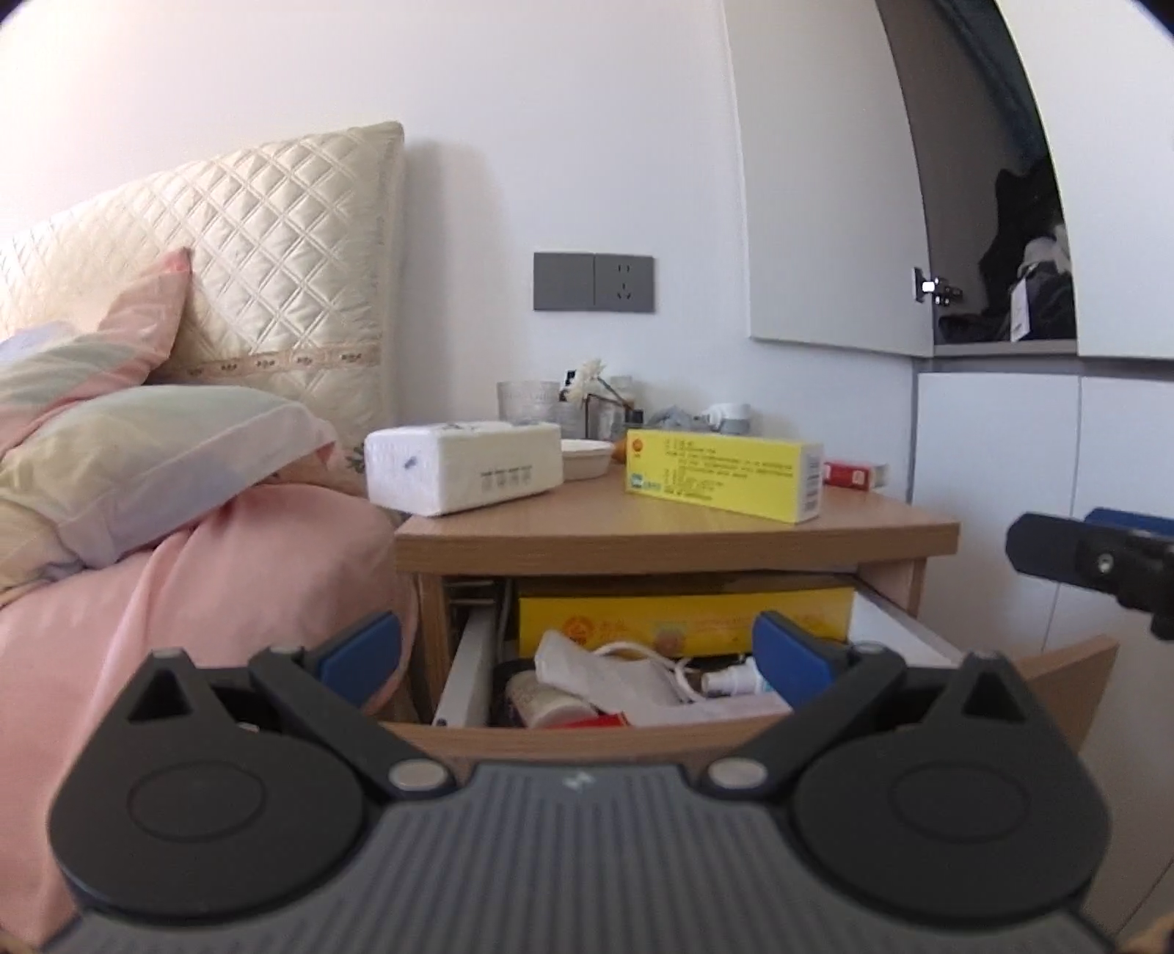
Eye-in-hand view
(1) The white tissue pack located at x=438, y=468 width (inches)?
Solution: About 2.3 in across.
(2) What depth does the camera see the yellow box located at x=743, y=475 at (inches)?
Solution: Approximately 14.5 in.
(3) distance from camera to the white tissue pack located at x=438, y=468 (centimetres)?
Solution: 34.6 cm.
